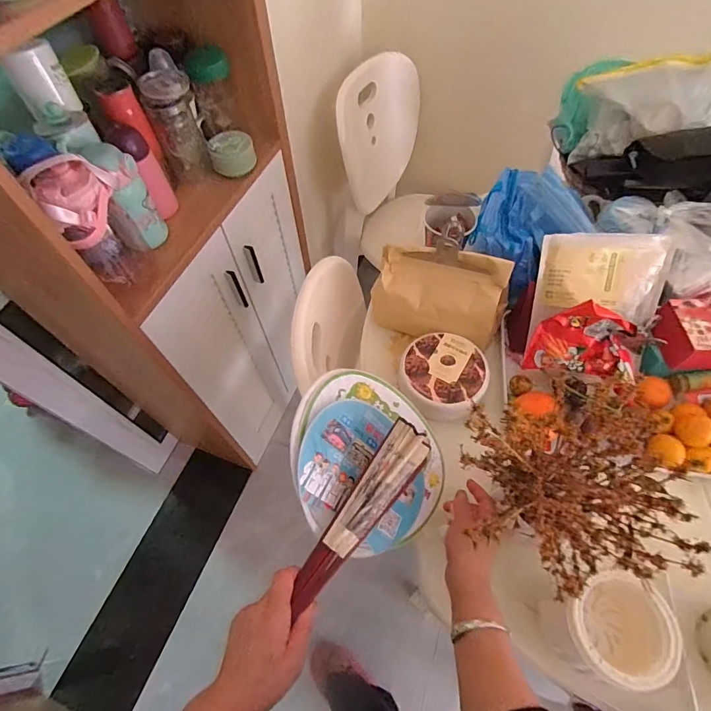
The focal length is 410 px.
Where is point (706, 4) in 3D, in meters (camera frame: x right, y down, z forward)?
(1.011, -1.009, 1.167)

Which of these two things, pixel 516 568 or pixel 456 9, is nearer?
pixel 516 568

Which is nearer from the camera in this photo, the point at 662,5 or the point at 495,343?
the point at 495,343

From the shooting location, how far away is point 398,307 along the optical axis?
0.691 metres

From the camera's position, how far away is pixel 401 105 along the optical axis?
43.49 inches

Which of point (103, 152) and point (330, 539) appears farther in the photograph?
point (103, 152)

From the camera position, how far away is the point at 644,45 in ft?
3.991

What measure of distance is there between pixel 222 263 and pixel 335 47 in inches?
25.52

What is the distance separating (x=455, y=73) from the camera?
137.1 cm

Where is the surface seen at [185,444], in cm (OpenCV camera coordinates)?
(-54.8, 28.6, 130.8)

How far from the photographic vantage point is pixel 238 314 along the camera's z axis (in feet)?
3.085

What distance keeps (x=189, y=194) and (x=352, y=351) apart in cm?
43.9

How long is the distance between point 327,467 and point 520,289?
1.512 feet

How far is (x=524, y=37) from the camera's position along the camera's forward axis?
1.270 meters

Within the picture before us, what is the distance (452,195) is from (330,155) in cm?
58.2

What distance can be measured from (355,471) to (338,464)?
23mm

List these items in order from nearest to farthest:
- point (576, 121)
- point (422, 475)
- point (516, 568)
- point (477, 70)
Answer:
point (422, 475), point (516, 568), point (576, 121), point (477, 70)

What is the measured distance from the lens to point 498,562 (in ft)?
2.235

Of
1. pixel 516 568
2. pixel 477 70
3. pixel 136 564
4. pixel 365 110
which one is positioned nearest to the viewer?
pixel 516 568

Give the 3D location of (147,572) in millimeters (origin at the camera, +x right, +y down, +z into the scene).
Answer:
(-604, 629, 1177)

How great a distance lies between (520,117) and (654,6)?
42.4 cm

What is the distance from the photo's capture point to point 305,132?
41.77 inches

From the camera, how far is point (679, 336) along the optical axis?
591mm
